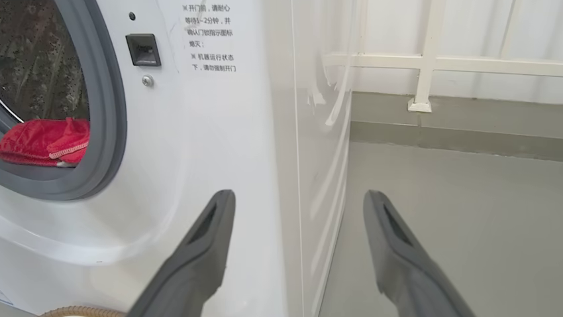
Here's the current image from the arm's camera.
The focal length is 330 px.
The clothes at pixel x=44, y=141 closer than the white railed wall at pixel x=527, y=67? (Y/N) Y
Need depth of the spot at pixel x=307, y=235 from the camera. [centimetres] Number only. 33.0
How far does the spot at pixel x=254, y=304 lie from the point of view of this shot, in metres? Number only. 0.310
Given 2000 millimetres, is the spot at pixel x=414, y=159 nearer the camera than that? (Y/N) Y
